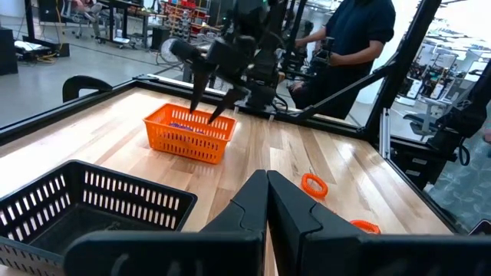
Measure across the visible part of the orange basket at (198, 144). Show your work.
Actual size ≈ 14.2 cm
Edge pixels: (145, 122), (227, 142)
Size in the image = √((227 − 145)² + (142 − 122)²) = 84 px
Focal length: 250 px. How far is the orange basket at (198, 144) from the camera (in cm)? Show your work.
Depth = focal length × actual size / size in the image = 250 × 14.2 / 84 = 42.3 cm
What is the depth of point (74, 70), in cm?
333.9
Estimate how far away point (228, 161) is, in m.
0.47
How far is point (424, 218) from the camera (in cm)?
44.2
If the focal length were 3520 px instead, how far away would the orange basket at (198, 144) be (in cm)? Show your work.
Depth = focal length × actual size / size in the image = 3520 × 14.2 / 84 = 595.0 cm
